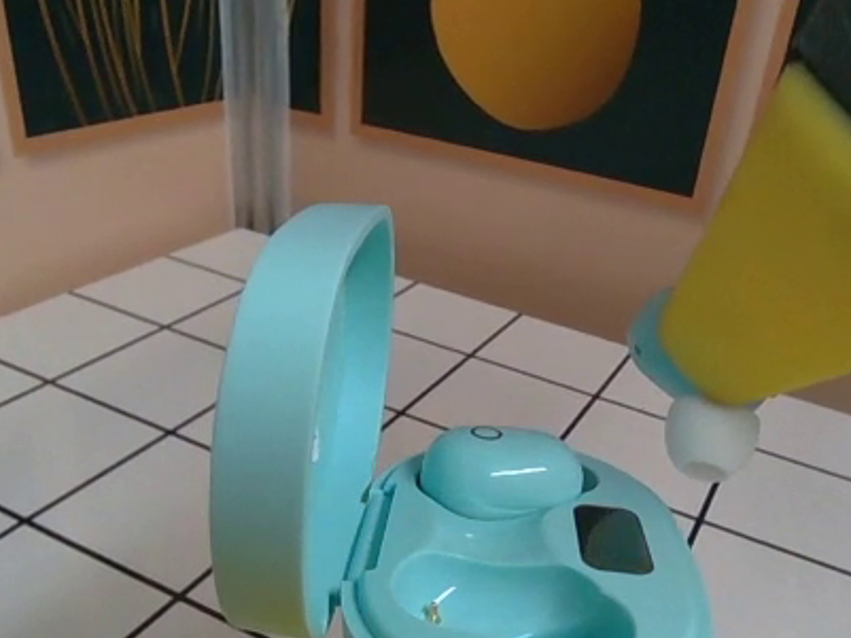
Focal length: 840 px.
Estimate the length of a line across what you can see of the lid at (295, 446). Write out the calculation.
Real size ≈ 4.1 cm
Endpoints: (270, 632), (328, 206)
Size in pixels = sqrt((328 - 270)^2 + (632 - 206)^2) = 430 px
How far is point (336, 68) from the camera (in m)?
0.75
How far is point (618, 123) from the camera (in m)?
0.67
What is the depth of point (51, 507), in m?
0.43
